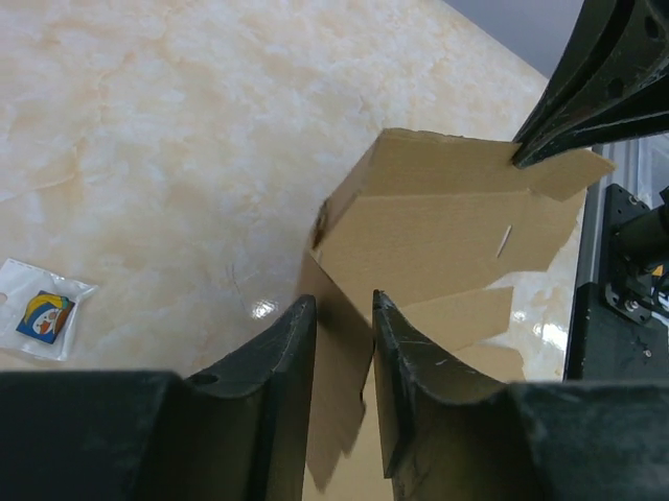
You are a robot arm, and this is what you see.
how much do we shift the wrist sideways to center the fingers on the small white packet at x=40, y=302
Estimate: 18.4 cm left.
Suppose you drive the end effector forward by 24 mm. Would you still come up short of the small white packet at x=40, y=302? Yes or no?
Yes.
